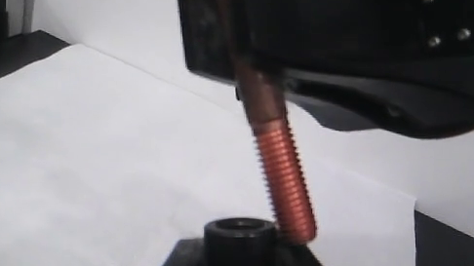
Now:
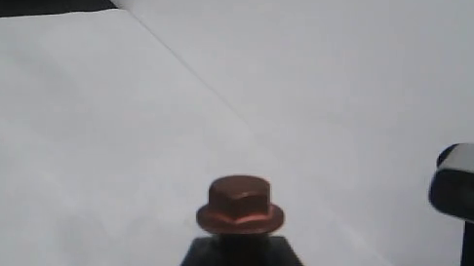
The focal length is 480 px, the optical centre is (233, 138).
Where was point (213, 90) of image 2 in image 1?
[185, 91]
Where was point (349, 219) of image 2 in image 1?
[354, 168]
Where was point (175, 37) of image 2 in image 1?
[133, 54]
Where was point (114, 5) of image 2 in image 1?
[67, 43]
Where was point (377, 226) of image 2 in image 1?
[382, 166]
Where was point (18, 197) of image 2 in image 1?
[22, 256]
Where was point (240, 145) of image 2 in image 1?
[227, 134]
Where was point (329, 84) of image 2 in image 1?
hidden
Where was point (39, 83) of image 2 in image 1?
[14, 143]
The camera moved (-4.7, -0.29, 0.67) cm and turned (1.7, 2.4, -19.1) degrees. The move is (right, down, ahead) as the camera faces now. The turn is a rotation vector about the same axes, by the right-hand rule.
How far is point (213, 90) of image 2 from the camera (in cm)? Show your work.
Same point in image 1: (185, 91)
Lens distortion: small
With the camera's turn undone = (185, 91) rotated by (-1.7, -2.4, 19.1) degrees = (181, 88)
Parallax in x = 181 - 213 = -32 px
Pixels from centre = 181 - 233 = -52 px
Depth = (focal length · move right - pixels from centre · move ahead) / parallax = (480 · (-4.7) - (-52) · 0.67) / (-32) = (-2256 - (-34.84)) / (-32) = -2221.16 / (-32) = 69.4 cm
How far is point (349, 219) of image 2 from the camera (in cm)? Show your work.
Same point in image 1: (354, 168)
Lens distortion: small
With the camera's turn undone = (354, 168) rotated by (-1.7, -2.4, 19.1) degrees = (315, 216)
Parallax in x = 315 - 349 = -34 px
Pixels from centre = 315 - 233 = 82 px
Depth = (focal length · move right - pixels from centre · move ahead) / parallax = (480 · (-4.7) - 82 · 0.67) / (-34) = (-2256 - 54.94) / (-34) = -2310.94 / (-34) = 68.0 cm
